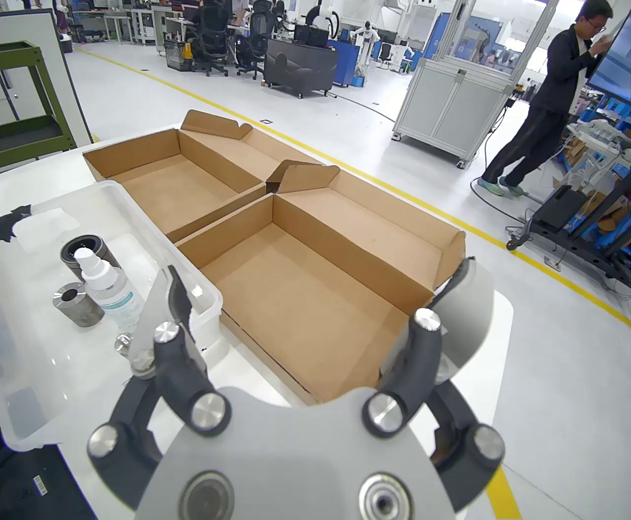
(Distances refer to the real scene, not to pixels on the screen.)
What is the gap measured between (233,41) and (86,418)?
5.082 m

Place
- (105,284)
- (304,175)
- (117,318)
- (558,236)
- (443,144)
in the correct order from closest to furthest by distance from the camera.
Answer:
(105,284)
(117,318)
(304,175)
(558,236)
(443,144)

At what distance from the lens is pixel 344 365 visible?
314mm

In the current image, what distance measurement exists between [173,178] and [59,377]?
1.377 ft

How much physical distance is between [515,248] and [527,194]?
1129 mm

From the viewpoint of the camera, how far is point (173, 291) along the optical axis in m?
0.100

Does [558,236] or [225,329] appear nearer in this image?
[225,329]

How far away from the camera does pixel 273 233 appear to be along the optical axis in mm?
461

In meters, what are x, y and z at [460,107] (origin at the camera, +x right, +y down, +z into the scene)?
(1.433, -1.344, 2.086)

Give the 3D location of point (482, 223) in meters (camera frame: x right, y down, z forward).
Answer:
(1.323, -0.204, 1.713)

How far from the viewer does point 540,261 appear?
151.4 cm

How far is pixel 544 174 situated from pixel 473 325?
157.91 inches

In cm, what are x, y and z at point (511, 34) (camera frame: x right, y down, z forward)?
(243.7, -257.4, 243.3)

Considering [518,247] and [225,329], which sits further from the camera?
[518,247]

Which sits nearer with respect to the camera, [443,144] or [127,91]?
[443,144]

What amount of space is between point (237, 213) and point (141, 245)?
177mm

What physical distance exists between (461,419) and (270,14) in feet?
15.446

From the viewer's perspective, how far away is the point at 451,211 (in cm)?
177.0

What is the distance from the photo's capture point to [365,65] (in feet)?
13.418

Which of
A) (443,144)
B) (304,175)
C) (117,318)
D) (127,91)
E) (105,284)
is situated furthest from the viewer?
(127,91)

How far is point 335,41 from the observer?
340.9 cm

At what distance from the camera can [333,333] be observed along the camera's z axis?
1.118 ft

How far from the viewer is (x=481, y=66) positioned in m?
1.859
